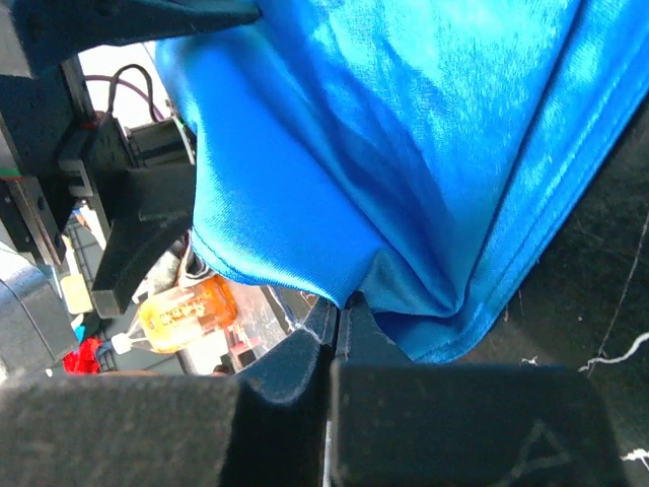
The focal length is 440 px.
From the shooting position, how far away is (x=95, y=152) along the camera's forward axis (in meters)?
0.23

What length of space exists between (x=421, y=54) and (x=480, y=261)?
6.2cm

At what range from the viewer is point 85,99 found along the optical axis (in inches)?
9.12

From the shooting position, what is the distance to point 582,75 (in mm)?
85

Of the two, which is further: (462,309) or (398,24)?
(462,309)

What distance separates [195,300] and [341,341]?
72.2 cm

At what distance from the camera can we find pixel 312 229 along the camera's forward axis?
0.488ft

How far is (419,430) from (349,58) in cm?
14.0

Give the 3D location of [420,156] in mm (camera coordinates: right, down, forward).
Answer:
(30, -27, 136)

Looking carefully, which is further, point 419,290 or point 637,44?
point 419,290

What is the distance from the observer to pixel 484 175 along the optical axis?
0.12 metres

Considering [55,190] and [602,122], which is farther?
[55,190]

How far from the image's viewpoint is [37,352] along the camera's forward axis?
0.15m

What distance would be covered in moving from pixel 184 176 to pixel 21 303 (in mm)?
144

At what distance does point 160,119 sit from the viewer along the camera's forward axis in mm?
528

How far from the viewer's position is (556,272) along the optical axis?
0.363 feet

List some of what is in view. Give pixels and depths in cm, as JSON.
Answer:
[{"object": "cloth", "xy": [390, 152], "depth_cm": 14.6}]

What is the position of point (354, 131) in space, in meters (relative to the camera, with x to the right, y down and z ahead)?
(0.011, -0.040, 0.155)
